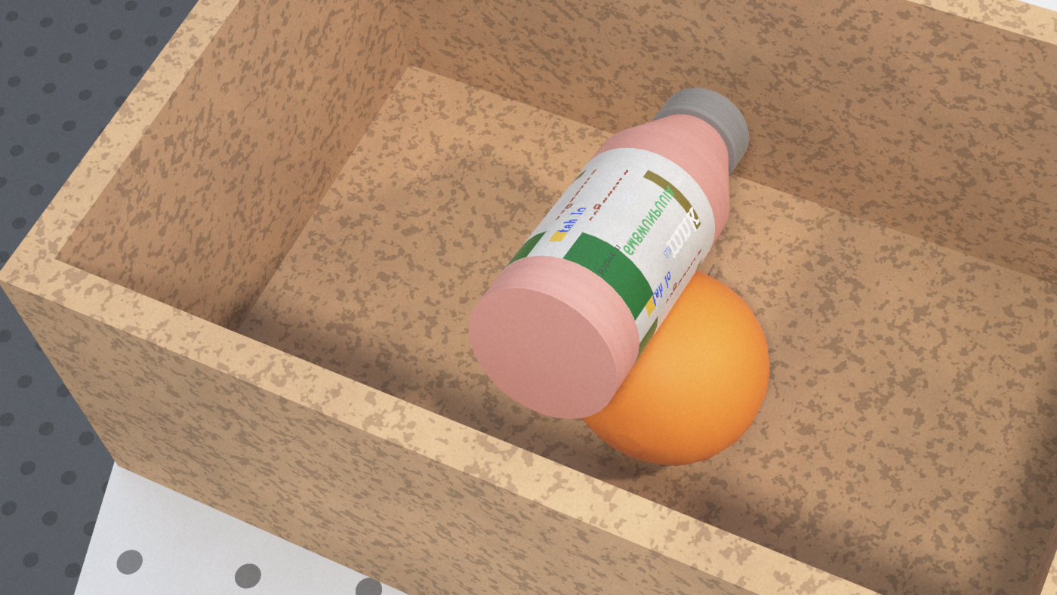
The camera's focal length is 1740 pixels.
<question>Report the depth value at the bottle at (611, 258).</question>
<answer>~47.5 cm</answer>
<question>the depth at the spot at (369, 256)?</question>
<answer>~62.0 cm</answer>
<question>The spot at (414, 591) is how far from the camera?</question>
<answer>~54.9 cm</answer>
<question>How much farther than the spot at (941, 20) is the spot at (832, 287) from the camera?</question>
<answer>~8.7 cm</answer>
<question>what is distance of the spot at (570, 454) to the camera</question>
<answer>~57.2 cm</answer>
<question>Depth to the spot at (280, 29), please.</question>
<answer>~56.1 cm</answer>
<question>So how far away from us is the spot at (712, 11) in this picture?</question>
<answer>~55.5 cm</answer>
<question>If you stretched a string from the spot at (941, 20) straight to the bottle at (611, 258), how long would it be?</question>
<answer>~12.6 cm</answer>
